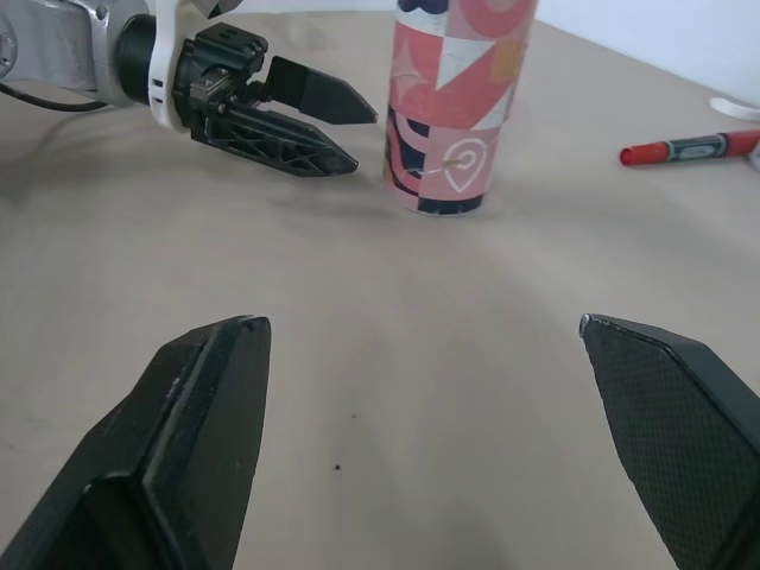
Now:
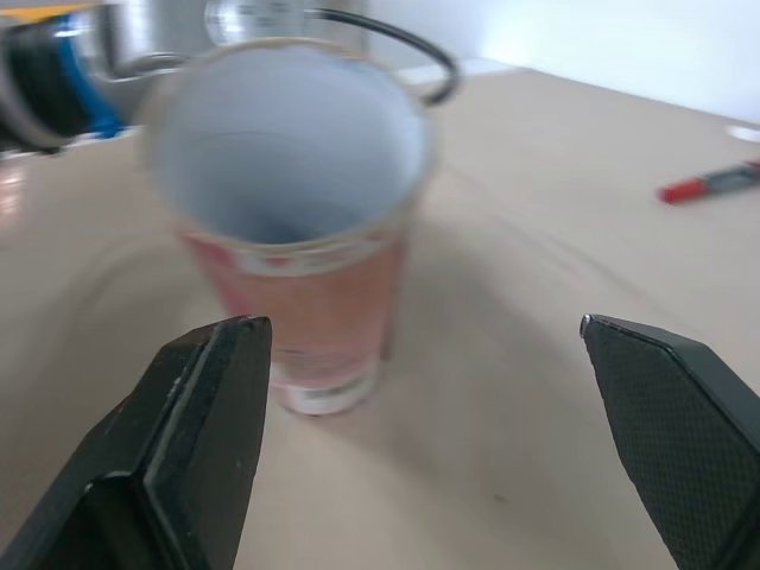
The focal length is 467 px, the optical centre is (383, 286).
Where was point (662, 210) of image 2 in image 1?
[620, 174]
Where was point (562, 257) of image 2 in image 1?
[497, 208]
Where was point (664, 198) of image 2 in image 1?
[625, 163]
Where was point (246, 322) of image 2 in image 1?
on the gripper
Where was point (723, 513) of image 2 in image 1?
on the gripper
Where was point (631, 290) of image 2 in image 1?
[563, 252]
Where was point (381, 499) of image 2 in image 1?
hidden
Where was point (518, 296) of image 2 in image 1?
[434, 243]
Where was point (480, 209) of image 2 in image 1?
hidden
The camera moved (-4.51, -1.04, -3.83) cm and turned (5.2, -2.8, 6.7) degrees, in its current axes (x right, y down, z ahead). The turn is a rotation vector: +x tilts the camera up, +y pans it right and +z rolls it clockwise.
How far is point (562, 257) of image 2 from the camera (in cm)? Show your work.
In image 1: (497, 208)
Lens distortion: small
Corrected for the turn = (497, 208) rotated by (-5.2, 2.8, -6.7) degrees = (512, 236)
Parallax in x = 512 - 562 = -50 px
Pixels from centre = 512 - 383 = 129 px
Depth = (focal length * move right - pixels from centre * move ahead) / parallax = (467 * (-4.51) - 129 * (-3.83)) / (-50) = (-2106.17 - (-494.07)) / (-50) = -1612.1 / (-50) = 32.2 cm
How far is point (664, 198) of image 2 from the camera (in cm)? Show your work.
In image 1: (625, 163)
Lens distortion: small
Corrected for the turn = (625, 163) rotated by (-5.2, 2.8, -6.7) degrees = (635, 176)
Parallax in x = 635 - 664 = -29 px
Pixels from centre = 635 - 383 = 252 px
Depth = (focal length * move right - pixels from centre * move ahead) / parallax = (467 * (-4.51) - 252 * (-3.83)) / (-29) = (-2106.17 - (-965.16)) / (-29) = -1141.01 / (-29) = 39.3 cm
